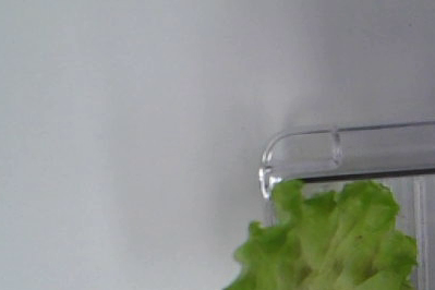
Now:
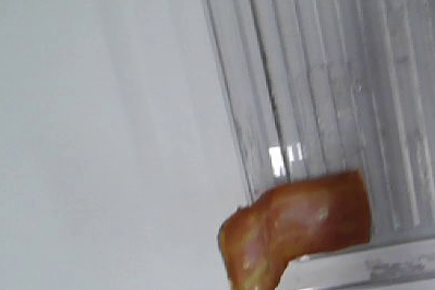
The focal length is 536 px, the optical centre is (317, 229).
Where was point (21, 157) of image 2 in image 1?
out of view
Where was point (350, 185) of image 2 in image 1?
out of view
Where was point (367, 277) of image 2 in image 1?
out of view
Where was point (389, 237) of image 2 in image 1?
out of view
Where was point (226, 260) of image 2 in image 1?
out of view
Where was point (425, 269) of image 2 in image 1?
out of view
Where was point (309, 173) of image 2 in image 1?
out of view
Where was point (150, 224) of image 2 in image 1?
out of view
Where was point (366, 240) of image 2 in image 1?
out of view
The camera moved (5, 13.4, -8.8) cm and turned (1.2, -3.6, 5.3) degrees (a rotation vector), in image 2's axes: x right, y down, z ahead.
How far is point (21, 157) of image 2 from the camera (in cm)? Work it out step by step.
Same point in image 1: out of view, so can't triangulate
Depth ≈ 29.8 cm
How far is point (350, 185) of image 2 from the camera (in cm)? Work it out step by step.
Same point in image 1: out of view, so can't triangulate
Depth ≈ 29.3 cm
